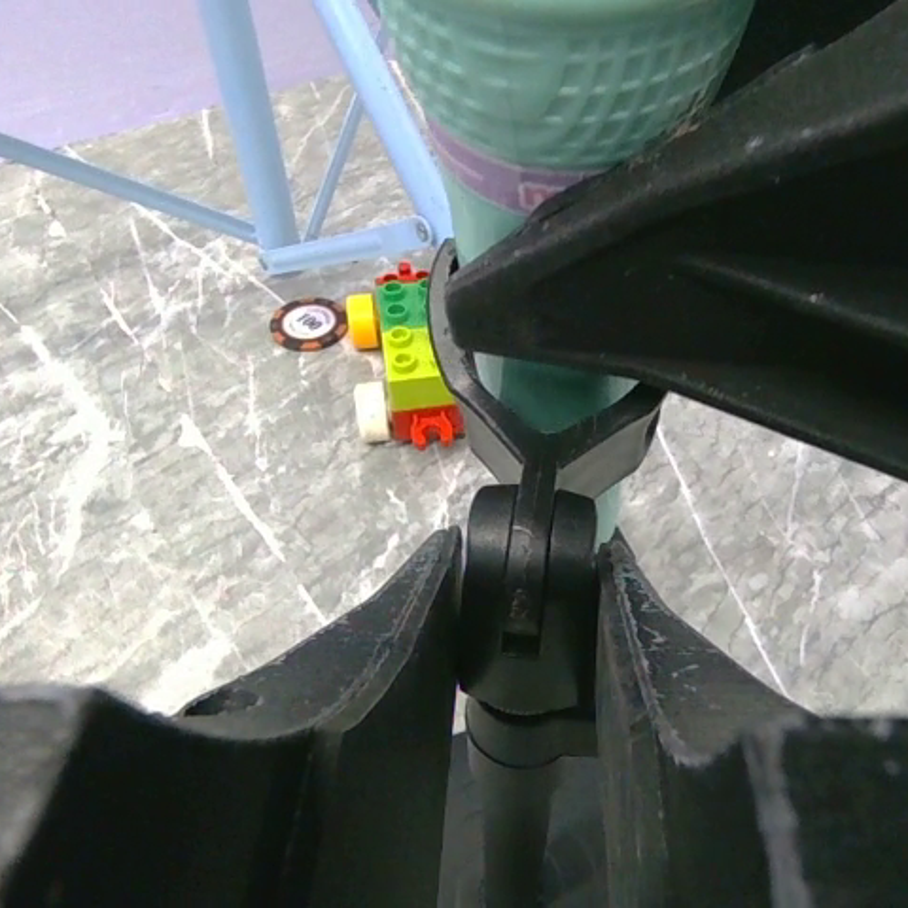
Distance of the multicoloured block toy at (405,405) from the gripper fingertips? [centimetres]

About 21.5 centimetres.

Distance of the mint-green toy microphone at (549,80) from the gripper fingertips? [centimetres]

About 8.7 centimetres.

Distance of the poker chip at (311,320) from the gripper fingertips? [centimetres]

About 31.7 centimetres.

